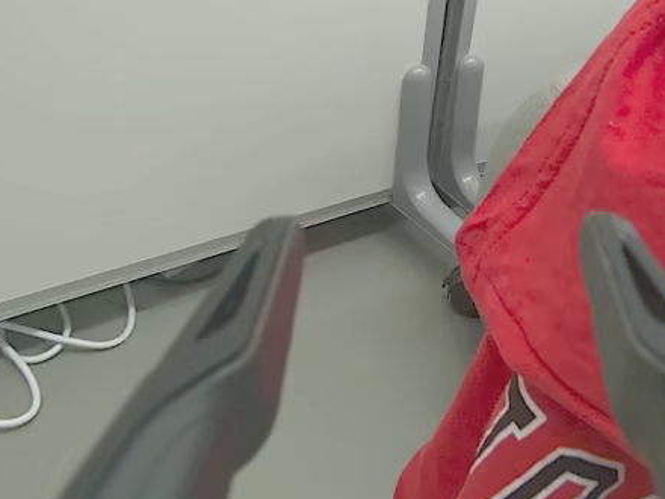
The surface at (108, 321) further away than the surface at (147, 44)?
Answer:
Yep
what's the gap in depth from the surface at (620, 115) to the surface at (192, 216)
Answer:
25.3 inches
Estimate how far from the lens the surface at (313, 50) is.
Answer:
29.8 inches
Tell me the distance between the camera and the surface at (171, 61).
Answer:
27.2 inches
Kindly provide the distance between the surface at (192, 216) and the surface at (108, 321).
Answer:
5.8 inches
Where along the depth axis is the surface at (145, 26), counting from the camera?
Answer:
26.1 inches
